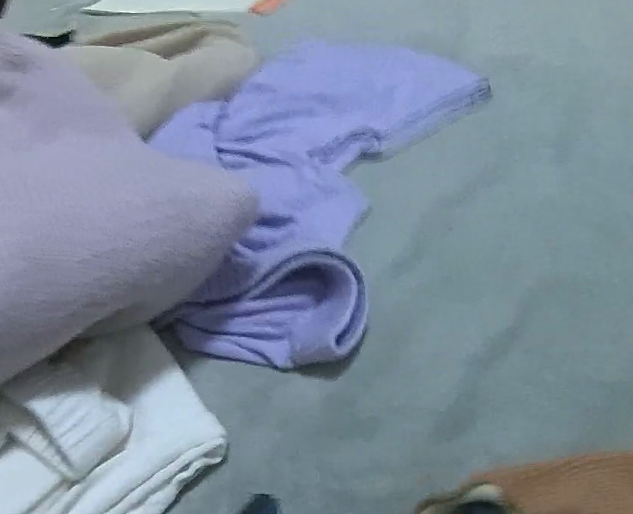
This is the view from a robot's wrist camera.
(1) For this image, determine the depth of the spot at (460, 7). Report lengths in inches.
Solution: 20.7 in.
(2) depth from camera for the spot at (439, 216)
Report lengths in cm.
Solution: 26.2 cm.
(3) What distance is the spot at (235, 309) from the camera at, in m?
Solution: 0.219 m.
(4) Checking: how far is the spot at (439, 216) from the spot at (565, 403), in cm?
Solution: 11.3 cm.
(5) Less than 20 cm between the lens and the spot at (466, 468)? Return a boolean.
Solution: True
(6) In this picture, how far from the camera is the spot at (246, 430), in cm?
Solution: 18.8 cm.
